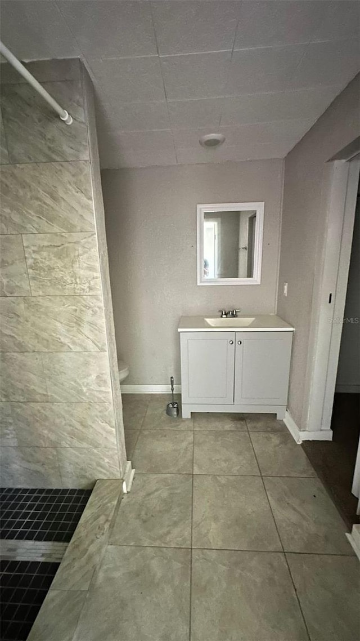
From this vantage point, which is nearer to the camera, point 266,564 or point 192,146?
point 266,564

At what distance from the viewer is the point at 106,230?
2.44 metres

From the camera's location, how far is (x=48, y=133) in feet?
3.76

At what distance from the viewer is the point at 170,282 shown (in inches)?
97.8

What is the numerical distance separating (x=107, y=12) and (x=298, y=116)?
3.95 feet

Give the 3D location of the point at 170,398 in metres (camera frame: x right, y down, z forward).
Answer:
(-0.10, 0.83, 2.62)

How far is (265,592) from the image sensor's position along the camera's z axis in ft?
3.47

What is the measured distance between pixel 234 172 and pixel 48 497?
9.31 feet

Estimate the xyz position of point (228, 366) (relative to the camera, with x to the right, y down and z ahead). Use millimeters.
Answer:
(409, 394, 2094)

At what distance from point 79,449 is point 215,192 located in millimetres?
2304

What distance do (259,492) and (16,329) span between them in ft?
5.59

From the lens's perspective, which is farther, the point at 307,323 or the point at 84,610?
the point at 307,323

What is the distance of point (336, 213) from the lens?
1534mm

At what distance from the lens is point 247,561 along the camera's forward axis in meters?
1.17

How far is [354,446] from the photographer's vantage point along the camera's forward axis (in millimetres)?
1843

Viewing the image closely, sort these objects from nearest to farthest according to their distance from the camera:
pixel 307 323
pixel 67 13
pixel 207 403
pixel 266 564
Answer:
pixel 67 13 < pixel 266 564 < pixel 307 323 < pixel 207 403

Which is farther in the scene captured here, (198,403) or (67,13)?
(198,403)

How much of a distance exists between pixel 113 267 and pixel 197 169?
1.21 metres

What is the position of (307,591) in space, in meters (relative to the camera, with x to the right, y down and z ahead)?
(0.55, 1.16, 1.06)

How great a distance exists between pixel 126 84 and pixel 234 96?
1.91 ft

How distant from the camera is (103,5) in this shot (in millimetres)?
866

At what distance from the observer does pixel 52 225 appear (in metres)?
1.21

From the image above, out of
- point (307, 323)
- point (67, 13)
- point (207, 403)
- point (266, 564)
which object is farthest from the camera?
point (207, 403)
